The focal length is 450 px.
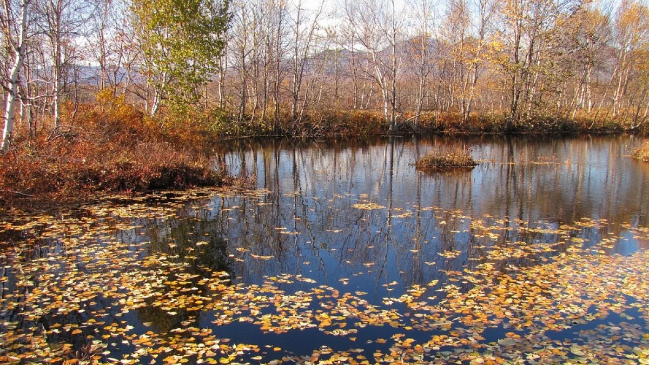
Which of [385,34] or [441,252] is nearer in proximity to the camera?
[441,252]

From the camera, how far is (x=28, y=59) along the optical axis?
22.8 meters

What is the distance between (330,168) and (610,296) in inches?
636

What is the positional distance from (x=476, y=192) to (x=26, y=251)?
45.8 feet

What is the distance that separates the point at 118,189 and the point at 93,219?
366 cm

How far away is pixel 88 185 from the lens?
14.6m

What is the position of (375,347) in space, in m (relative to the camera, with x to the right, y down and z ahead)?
(0.66, 2.15, 5.79)

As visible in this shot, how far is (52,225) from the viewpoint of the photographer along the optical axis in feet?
36.4

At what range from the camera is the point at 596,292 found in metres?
7.59

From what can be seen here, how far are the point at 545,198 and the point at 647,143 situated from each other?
1621cm

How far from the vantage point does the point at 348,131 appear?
42.6 m

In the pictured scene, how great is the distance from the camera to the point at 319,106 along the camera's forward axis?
141 ft

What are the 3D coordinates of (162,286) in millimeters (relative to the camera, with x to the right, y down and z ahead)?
(-2755, 1766, 7586)

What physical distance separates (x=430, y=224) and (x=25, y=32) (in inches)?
508

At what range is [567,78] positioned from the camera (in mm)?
42469

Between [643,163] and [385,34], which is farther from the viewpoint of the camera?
[385,34]

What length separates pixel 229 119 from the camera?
3111 centimetres

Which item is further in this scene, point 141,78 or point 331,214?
point 141,78

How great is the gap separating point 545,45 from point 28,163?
41628 millimetres

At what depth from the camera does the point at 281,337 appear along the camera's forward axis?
602 cm

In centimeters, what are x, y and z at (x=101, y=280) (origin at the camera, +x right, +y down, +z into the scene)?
(-385, 170, 770)

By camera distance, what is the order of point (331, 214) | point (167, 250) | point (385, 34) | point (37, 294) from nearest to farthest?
point (37, 294) < point (167, 250) < point (331, 214) < point (385, 34)

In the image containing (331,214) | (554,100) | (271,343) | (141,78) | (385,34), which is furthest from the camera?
(554,100)
